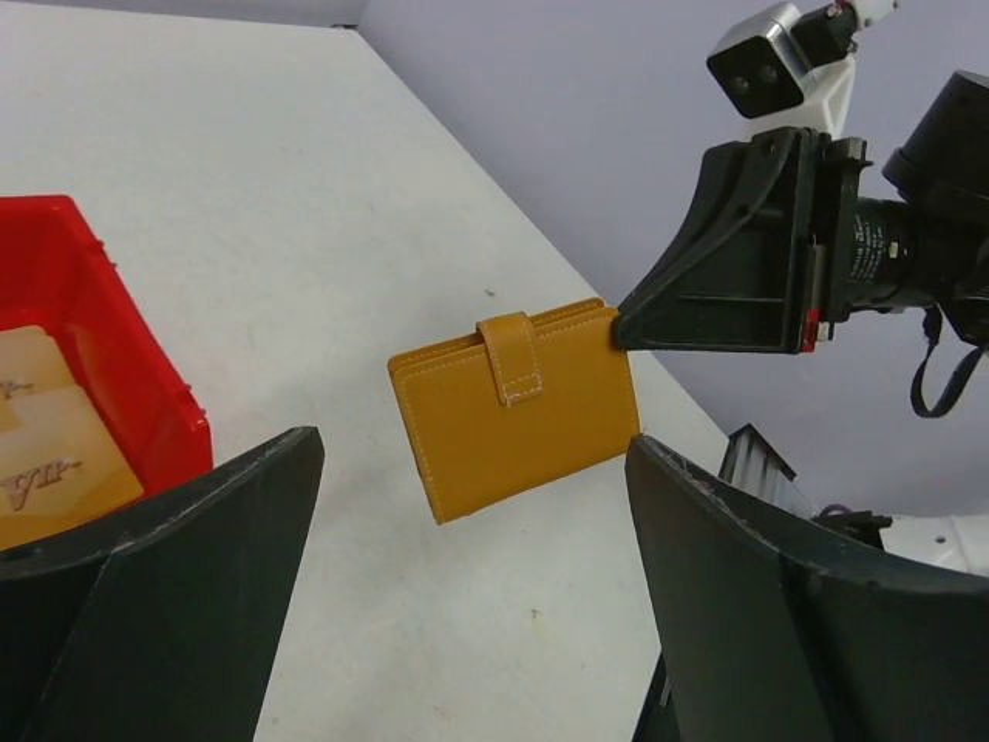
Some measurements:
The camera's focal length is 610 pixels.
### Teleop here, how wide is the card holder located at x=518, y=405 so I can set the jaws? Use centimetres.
10.3 centimetres

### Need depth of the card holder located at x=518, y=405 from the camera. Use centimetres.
26.6 centimetres

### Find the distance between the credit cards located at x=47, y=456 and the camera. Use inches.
11.3 inches

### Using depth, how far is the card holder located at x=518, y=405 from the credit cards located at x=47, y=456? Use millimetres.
226 millimetres

